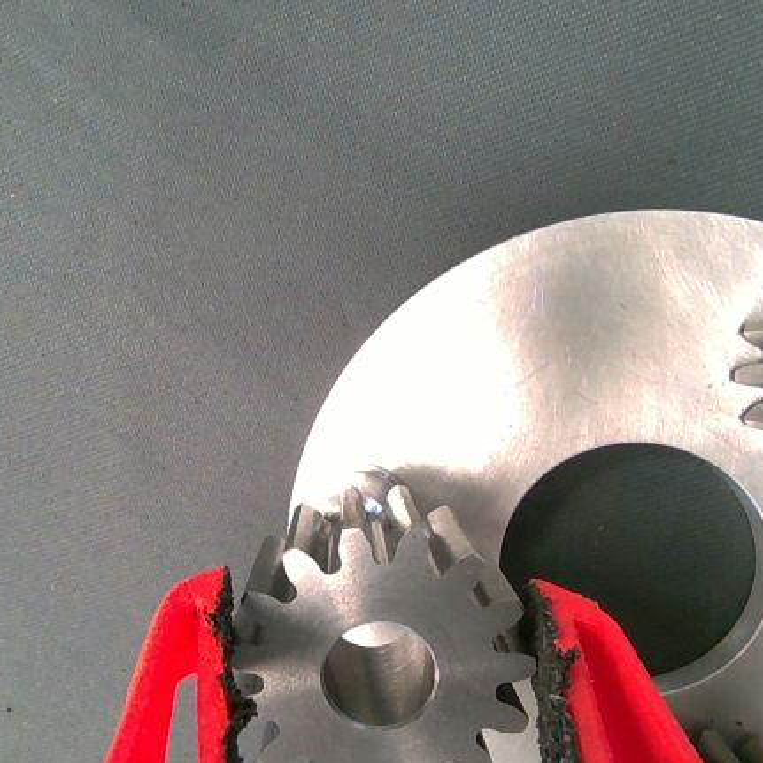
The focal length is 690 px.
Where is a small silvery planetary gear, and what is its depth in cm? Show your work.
Position in the image: (377, 664)
Edges: (246, 687), (520, 610)
Apparent span = √((520 - 246)² + (687 - 610)²) = 285 px
Physical span ≈ 3.7 cm
Distance = focal length · physical span / apparent span = 690 · 3.7 / 285 = 9.0 cm
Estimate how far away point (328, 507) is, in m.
0.137
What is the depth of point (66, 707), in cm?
16.2
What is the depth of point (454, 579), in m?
0.088
